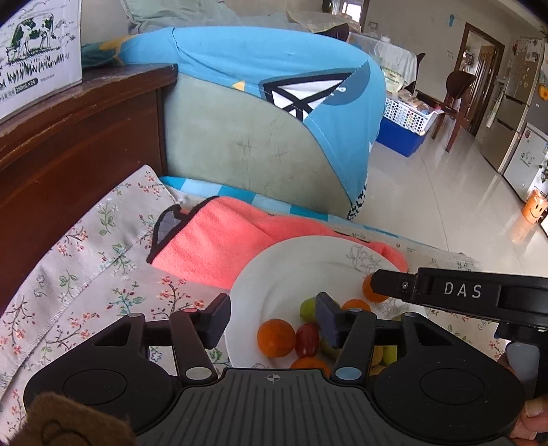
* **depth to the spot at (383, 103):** 26.9 centimeters
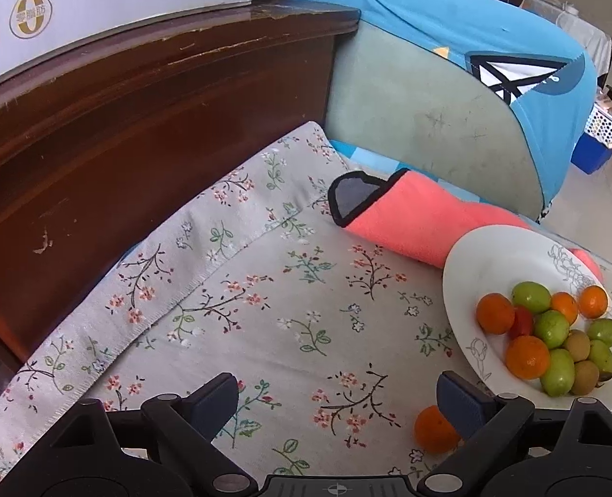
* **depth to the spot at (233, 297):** 26.2 centimeters
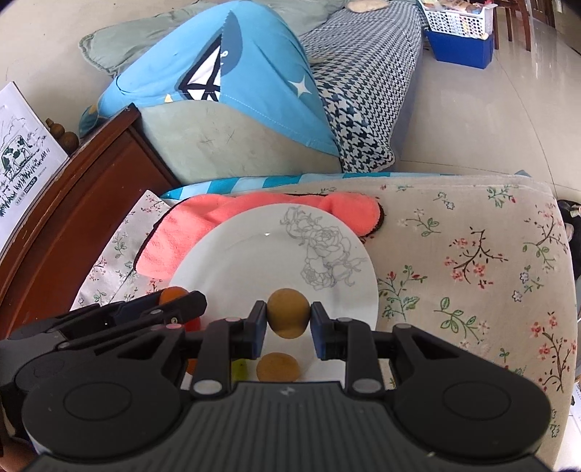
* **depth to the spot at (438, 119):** 81.0 centimeters
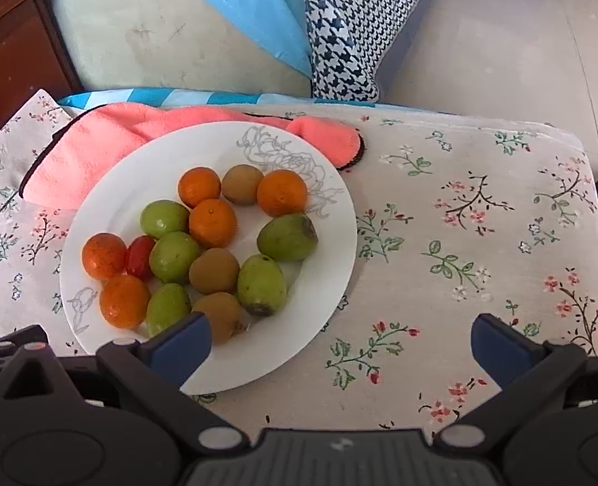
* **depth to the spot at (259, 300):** 21.5 centimeters
